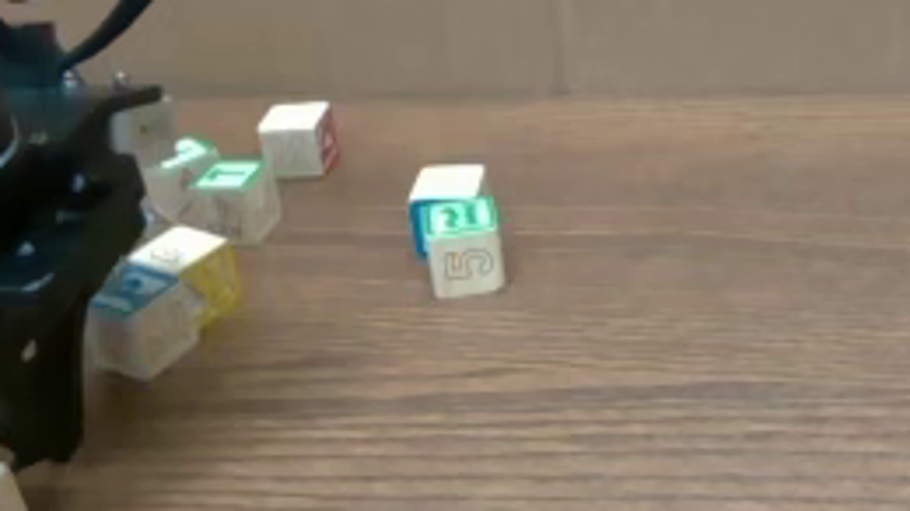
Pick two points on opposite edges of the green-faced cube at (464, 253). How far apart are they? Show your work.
Actual size ≈ 4.0 cm
Endpoints: (457, 201), (470, 295)
Apparent size = √((470 - 457)² + (295 - 201)²) = 95 px
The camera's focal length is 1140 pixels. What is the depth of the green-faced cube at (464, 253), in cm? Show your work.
Depth = focal length · actual size / apparent size = 1140 · 4.0 / 95 = 48.0 cm
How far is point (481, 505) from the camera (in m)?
0.364
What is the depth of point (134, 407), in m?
0.428
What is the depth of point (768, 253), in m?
0.482
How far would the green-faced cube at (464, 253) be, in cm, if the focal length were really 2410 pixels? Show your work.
Depth = focal length · actual size / apparent size = 2410 · 4.0 / 95 = 101.5 cm
